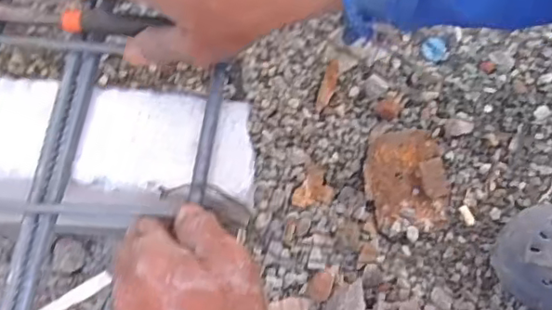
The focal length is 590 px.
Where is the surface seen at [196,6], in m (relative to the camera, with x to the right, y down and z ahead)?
(-0.045, -0.085, 0.336)

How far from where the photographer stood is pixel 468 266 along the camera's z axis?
57.4cm

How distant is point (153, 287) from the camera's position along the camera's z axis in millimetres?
314

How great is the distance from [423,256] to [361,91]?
18.4 centimetres

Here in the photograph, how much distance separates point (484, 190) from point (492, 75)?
12.9 centimetres

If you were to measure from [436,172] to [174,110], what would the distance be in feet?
0.99

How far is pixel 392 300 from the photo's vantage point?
55.3 centimetres

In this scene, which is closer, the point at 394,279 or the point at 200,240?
the point at 200,240

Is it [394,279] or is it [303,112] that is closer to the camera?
[394,279]

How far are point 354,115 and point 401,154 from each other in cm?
6.5

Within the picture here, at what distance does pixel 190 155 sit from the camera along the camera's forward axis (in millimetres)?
400

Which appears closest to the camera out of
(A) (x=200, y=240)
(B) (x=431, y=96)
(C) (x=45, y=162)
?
(A) (x=200, y=240)

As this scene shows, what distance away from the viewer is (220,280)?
1.012 feet

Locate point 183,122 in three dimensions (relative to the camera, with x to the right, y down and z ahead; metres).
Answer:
(-0.064, -0.022, 0.405)

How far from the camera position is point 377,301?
21.67 inches

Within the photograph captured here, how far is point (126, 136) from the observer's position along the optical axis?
0.40 meters

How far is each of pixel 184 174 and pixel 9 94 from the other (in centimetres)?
13.8

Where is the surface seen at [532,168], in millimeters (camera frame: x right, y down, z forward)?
(266, 14, 609)

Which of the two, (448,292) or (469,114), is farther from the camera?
(469,114)

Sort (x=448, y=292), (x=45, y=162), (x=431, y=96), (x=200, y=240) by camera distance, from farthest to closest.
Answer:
(x=431, y=96) > (x=448, y=292) > (x=45, y=162) > (x=200, y=240)

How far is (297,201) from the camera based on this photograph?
0.58 m

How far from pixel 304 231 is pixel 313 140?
3.81 inches

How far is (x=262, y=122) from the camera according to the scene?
61.6cm
